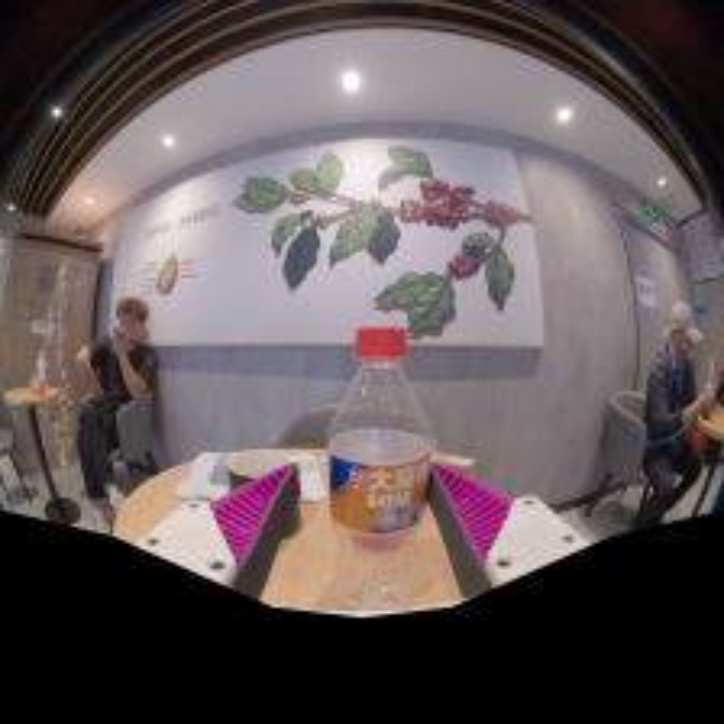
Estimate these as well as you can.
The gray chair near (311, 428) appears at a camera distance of 47.8 inches.
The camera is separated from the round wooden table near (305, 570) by 9.2 inches.
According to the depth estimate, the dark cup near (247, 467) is 11.9 inches from the camera.
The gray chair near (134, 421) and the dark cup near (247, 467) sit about 68.4 inches from each other.
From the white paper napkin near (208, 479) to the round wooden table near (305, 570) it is 11.0 inches.
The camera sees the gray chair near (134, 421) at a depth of 53.3 inches.
